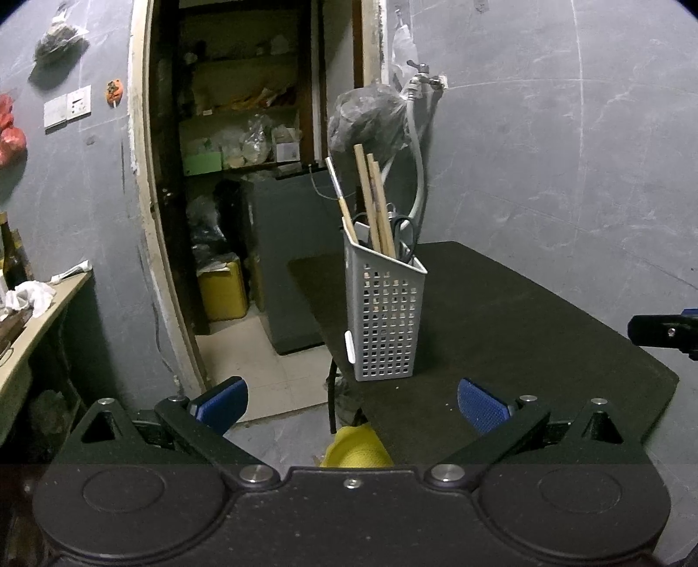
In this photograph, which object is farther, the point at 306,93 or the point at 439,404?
the point at 306,93

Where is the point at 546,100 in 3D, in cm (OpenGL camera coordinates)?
(39.1, 40.6, -47.8)

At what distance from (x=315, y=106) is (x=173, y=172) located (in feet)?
3.168

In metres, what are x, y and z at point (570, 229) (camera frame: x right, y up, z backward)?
(0.426, 0.141, -0.525)

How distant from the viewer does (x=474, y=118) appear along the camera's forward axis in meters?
0.693

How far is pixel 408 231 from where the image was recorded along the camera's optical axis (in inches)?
42.28

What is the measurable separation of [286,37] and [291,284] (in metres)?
1.681

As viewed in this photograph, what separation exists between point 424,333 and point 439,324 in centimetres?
3.9

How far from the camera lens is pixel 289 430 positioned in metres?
1.218

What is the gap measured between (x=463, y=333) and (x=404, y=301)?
184 millimetres

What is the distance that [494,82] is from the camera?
0.587 m

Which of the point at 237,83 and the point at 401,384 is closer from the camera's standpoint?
the point at 401,384

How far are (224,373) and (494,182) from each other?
141.1 centimetres

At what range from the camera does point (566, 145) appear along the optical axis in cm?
47.6

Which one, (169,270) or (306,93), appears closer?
(169,270)

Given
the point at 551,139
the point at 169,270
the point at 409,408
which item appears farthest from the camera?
the point at 169,270

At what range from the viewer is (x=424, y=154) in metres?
0.941

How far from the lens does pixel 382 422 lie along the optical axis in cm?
33.1

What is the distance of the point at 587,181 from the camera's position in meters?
0.457

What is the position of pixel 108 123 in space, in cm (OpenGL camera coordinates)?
(-68.1, 49.6, -61.4)

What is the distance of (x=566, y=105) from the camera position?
440 mm

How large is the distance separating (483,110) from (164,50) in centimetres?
157.2

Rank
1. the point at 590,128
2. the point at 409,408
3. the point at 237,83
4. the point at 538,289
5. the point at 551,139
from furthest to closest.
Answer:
the point at 237,83 → the point at 538,289 → the point at 551,139 → the point at 590,128 → the point at 409,408
